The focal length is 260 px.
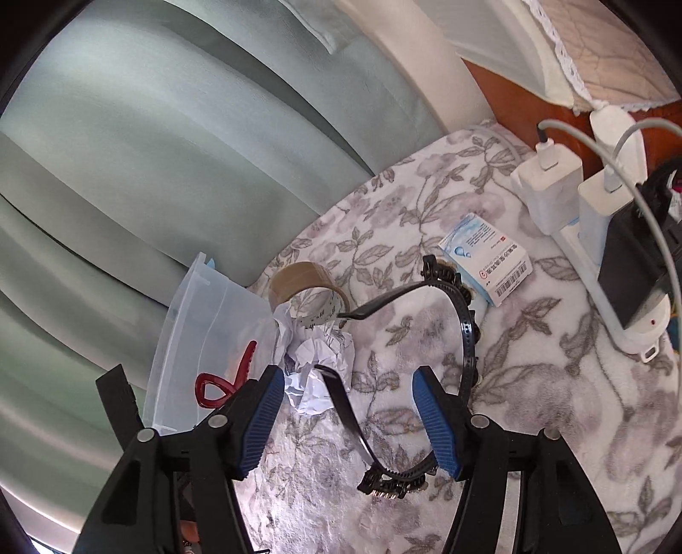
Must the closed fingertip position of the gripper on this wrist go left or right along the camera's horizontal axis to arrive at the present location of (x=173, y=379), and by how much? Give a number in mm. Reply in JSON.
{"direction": "left", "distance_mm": 198}

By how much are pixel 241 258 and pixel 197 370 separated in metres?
0.268

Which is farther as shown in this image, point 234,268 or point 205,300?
point 234,268

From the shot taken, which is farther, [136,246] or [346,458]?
[136,246]

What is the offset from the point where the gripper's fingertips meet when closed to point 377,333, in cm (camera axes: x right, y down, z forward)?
(3.1, -0.3, 13.5)

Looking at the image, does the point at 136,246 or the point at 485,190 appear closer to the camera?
the point at 485,190

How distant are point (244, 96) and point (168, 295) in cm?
42.6

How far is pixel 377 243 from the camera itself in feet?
1.062

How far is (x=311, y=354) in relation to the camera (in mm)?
236

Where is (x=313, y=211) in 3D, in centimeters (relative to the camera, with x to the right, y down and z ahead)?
(-5.4, -15.1, 42.8)

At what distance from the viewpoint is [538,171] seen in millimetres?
115

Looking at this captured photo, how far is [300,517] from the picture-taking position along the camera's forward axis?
22.1 cm

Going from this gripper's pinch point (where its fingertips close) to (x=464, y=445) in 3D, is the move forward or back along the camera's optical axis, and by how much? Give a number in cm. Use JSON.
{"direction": "back", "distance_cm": 6.2}

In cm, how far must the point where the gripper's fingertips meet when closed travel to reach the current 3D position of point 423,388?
4.3

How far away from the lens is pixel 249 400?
0.279 ft

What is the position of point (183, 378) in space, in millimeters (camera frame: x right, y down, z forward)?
(-191, 92, 257)

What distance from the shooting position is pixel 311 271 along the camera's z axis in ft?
0.945

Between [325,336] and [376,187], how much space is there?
0.252m

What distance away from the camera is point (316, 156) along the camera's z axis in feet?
1.070

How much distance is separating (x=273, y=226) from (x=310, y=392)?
1.044 feet

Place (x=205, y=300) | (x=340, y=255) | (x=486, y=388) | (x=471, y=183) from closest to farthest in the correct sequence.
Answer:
(x=486, y=388)
(x=471, y=183)
(x=205, y=300)
(x=340, y=255)

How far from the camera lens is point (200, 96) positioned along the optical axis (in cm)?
20.8

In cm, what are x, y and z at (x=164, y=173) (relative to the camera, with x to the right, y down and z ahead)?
(-27.4, -19.2, 29.3)

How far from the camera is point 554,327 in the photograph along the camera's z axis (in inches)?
5.62

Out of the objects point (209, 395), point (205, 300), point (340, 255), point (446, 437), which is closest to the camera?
point (446, 437)

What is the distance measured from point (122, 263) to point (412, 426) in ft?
1.866

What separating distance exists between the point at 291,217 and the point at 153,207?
24.7 cm
